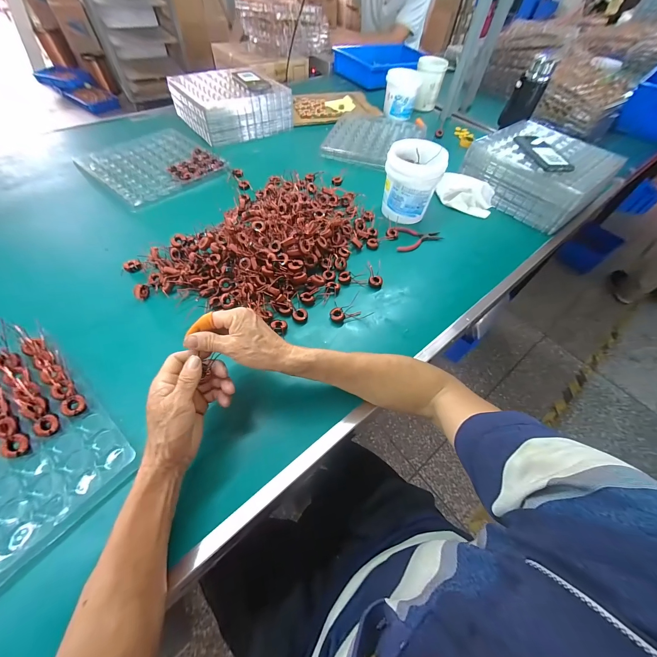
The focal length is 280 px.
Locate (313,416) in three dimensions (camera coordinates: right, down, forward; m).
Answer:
(-0.024, 0.141, 0.443)

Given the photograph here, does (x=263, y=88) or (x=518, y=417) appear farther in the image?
(x=263, y=88)

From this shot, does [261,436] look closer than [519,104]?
Yes

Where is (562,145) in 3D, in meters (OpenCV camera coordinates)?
(0.616, -0.480, 0.726)

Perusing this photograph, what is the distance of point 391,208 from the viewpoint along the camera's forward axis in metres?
0.648

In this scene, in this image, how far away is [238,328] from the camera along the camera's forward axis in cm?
33.6

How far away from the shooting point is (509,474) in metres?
0.236

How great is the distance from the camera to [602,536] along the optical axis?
15.7 cm

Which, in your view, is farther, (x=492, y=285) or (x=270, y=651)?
(x=492, y=285)

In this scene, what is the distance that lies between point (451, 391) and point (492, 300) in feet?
0.862

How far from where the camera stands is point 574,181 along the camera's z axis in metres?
0.596

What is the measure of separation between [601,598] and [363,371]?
0.260m

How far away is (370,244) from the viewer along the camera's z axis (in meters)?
0.601

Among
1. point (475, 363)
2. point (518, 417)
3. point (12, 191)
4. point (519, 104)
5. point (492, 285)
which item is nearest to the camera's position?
point (518, 417)

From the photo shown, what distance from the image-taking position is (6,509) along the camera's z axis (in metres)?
0.317

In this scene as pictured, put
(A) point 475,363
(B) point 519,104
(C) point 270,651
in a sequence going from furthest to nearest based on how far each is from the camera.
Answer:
1. (A) point 475,363
2. (B) point 519,104
3. (C) point 270,651

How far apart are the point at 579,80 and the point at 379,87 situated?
0.702m

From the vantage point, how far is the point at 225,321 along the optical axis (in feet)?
1.111

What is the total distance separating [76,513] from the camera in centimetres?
31.3

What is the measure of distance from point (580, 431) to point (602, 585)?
1368 mm

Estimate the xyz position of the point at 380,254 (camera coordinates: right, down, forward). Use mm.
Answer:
(110, -157, 588)

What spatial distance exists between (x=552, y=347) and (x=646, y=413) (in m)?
0.429

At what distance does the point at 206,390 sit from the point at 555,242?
2.727 ft
